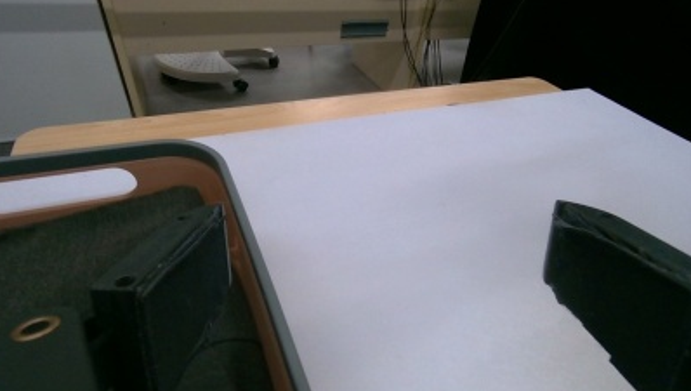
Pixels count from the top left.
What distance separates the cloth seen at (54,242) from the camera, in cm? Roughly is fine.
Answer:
19
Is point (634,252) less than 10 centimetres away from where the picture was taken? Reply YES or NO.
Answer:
YES
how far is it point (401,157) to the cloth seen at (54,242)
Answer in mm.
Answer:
313
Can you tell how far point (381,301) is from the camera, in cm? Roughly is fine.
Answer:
27
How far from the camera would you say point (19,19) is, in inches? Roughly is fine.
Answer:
41
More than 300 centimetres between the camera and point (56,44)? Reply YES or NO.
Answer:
NO
